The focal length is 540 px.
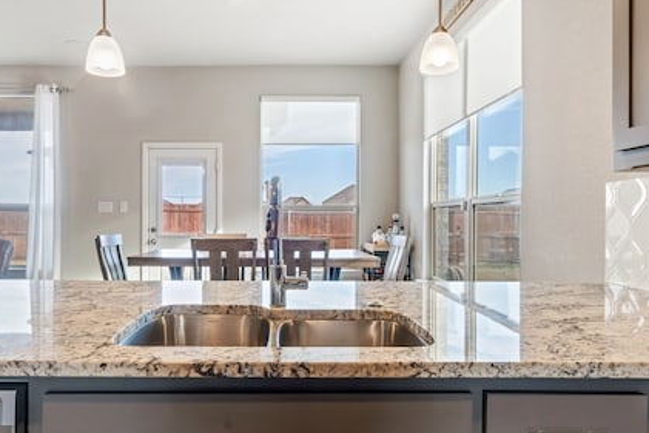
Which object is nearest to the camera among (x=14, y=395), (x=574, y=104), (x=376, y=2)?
(x=14, y=395)

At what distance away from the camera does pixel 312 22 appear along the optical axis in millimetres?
4602

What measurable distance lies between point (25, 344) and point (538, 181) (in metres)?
2.46

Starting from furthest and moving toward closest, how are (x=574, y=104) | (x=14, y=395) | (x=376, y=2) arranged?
(x=376, y=2) > (x=574, y=104) > (x=14, y=395)

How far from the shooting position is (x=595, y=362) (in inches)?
32.9

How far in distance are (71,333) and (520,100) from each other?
2.73 m

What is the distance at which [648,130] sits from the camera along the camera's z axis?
1.27 m

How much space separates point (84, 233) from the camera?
221 inches

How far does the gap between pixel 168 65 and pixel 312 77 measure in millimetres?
1512

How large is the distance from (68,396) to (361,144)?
518cm

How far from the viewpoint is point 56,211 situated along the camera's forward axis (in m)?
5.50

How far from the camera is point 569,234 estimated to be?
243cm

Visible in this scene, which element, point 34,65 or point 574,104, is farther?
point 34,65

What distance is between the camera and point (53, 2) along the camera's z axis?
13.4 feet

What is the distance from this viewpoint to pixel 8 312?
1187 millimetres

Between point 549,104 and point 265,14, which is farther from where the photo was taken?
point 265,14

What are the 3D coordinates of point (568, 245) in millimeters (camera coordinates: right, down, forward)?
(1055, 133, 2445)

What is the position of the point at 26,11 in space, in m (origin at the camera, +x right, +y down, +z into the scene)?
(-2.37, -1.63, 4.25)

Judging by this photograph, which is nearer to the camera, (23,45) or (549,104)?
(549,104)

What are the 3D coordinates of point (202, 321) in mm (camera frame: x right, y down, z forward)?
(-319, 274, 1380)

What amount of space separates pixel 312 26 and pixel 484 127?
1867mm

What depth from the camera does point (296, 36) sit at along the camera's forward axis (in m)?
4.91

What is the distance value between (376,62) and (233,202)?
2.07 metres
